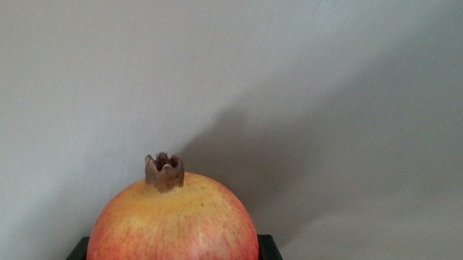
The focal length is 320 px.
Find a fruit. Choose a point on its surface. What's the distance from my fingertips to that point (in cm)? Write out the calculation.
Where the fingertips would meet: at (177, 246), depth ≈ 16.4 cm
Fruit: at (173, 248), depth ≈ 10.9 cm
Ahead = object depth - fingertip depth = 10.9 - 16.4 = -5.5 cm
Right of the fingertips ≈ 0.2 cm
Down from the fingertips ≈ -1.9 cm
Straight-line distance = √(ahead² + right² + down²) = √((-5.5)² + 0.2² + (-1.9)²) = 5.8 cm
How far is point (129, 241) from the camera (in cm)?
11.2
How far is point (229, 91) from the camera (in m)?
0.179
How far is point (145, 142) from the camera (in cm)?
19.4
